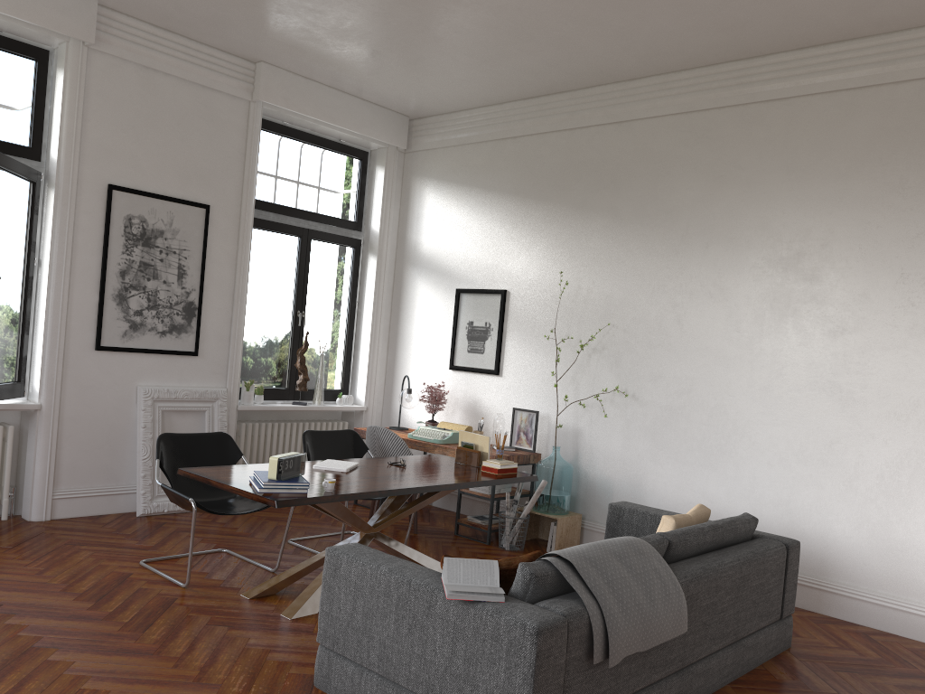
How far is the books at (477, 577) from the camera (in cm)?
320.2
